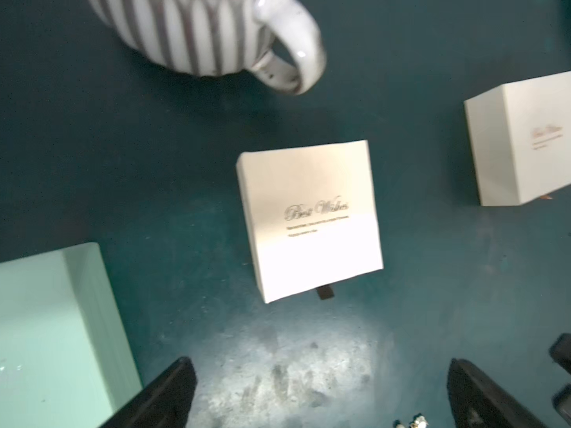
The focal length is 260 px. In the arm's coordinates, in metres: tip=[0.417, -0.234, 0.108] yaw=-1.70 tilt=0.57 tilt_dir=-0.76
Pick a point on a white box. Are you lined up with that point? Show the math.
White box: at (523, 118)
Spot straight below the gripper: (277, 304)
Offset right in the image ≈ 0.190 m
Offset up in the image ≈ 0.130 m
Image right, in the arm's axes = (cos(yaw), sin(yaw)) = (cos(-1.70), sin(-1.70)) = (-0.129, -0.992)
Image up, in the arm's axes = (-sin(yaw), cos(yaw)) = (0.992, -0.129)
Move = offset right × image right + offset up × image up = 0.190 × (-0.129, -0.992) + 0.130 × (0.992, -0.129) = (0.104, -0.205) m
Target = tip + move = (0.417, -0.234) + (0.104, -0.205) = (0.521, -0.439) m
Length of the move = √(0.104² + (-0.205)²) = 0.230 m
Lined up (within 0.02 m)? 0.230 ≥ 0.02, so no
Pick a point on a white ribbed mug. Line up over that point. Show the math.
White ribbed mug: at (207, 38)
Spot straight below the gripper: (277, 304)
Offset right in the image ≈ -0.039 m
Offset up in the image ≈ 0.127 m
Image right, in the arm's axes = (cos(yaw), sin(yaw)) = (cos(-1.70), sin(-1.70)) = (-0.129, -0.992)
Image up, in the arm's axes = (-sin(yaw), cos(yaw)) = (0.992, -0.129)
Move = offset right × image right + offset up × image up = -0.039 × (-0.129, -0.992) + 0.127 × (0.992, -0.129) = (0.131, 0.022) m
Target = tip + move = (0.417, -0.234) + (0.131, 0.022) = (0.548, -0.212) m
Length of the move = √(0.131² + 0.022²) = 0.133 m
Lined up already (within 0.02 m)? 0.133 ≥ 0.02, so no
